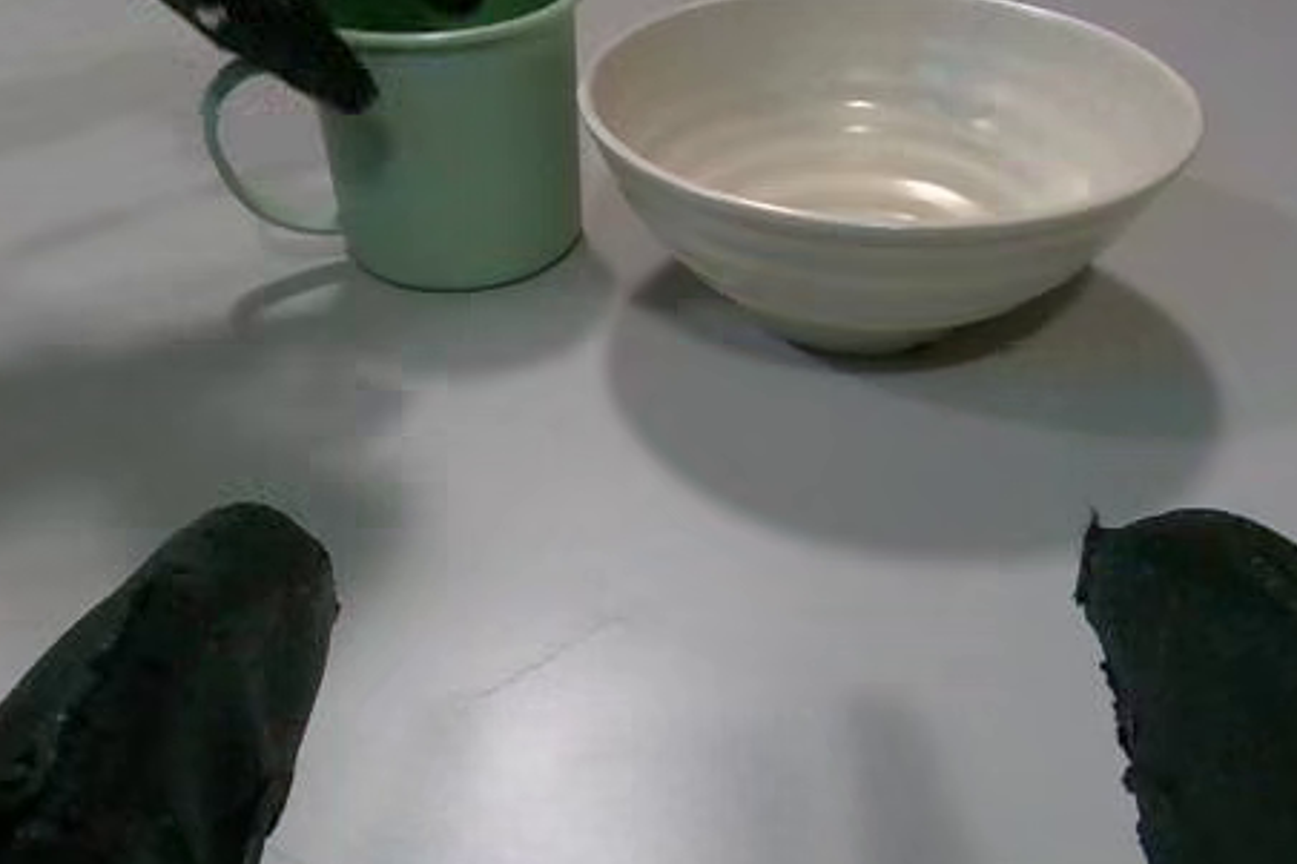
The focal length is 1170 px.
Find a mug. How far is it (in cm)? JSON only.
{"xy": [454, 173], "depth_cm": 33.7}
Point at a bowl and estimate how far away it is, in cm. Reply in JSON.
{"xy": [882, 165], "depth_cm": 36.3}
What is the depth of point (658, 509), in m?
0.281
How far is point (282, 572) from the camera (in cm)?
9.0
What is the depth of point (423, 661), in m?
0.249
